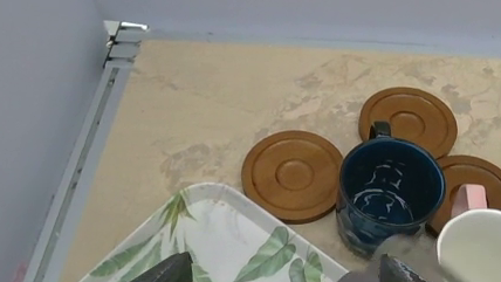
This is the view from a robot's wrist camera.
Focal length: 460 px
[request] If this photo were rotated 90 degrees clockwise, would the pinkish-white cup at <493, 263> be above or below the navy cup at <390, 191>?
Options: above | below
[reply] below
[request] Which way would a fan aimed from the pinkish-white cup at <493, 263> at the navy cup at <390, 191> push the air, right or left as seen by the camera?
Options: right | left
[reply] left
